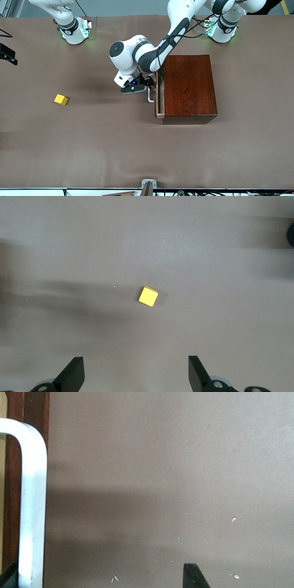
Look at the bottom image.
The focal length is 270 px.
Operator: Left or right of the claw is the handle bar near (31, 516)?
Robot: Left, as far as I can tell.
